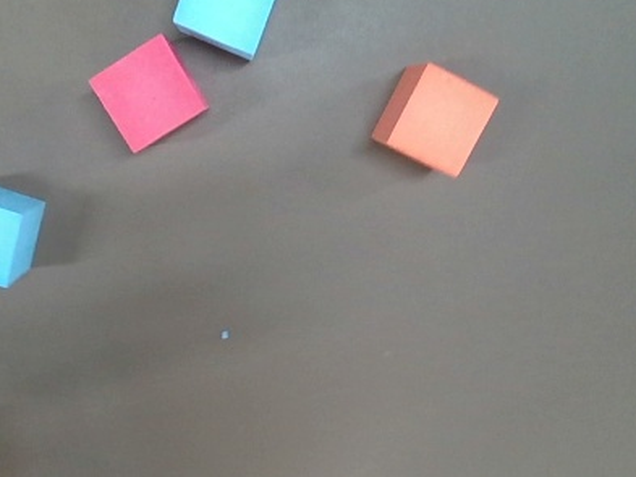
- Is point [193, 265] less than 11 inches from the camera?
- No
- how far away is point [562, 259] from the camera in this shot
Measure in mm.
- Somewhere near 565 millimetres.
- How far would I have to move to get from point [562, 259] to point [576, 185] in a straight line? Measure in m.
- About 0.064 metres, straight-line.
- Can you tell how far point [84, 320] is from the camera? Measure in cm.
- It's roughly 52.6 centimetres from the lens.
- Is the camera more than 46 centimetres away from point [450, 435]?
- Yes
